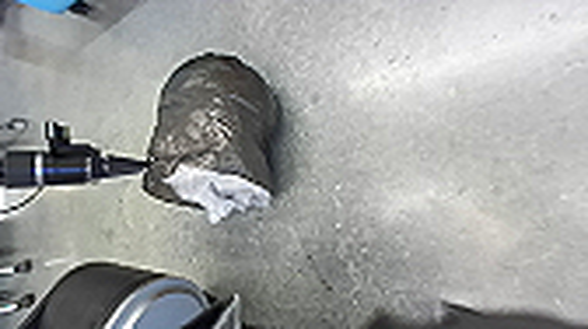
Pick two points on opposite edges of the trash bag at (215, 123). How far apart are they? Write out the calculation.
Real span ≈ 31.7 cm
Endpoints: (204, 207), (225, 58)
Span in pixels = √((225 − 204)² + (207 − 58)²) = 150 px
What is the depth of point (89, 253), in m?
1.238
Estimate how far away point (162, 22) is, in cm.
106.0
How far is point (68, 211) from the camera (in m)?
1.375
